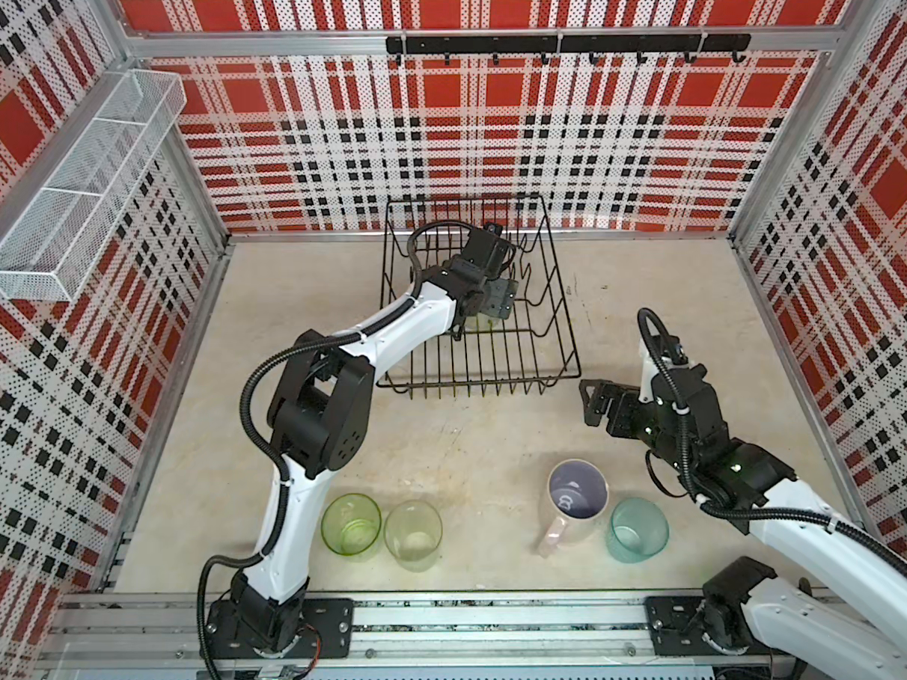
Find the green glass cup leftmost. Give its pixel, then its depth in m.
(352, 520), 0.832 m
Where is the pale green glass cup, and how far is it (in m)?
(413, 521), 0.739 m
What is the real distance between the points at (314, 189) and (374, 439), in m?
0.57
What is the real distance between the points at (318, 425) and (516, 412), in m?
0.47
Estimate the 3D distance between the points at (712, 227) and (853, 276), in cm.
36.5
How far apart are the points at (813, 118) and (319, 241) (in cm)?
103.1
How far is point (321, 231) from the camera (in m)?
1.29
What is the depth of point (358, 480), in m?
0.89
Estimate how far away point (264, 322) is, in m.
1.08
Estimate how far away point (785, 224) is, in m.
1.12
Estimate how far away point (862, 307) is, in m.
0.91
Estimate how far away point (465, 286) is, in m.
0.73
